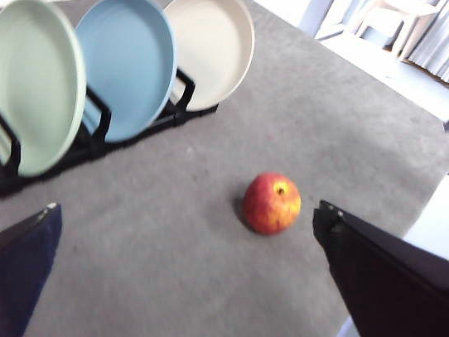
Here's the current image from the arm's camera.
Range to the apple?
about 46.5 cm
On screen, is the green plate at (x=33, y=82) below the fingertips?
no
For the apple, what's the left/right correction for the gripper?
right: 10.1 cm
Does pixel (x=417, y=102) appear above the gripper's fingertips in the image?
yes
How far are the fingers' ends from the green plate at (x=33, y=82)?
about 39.8 cm
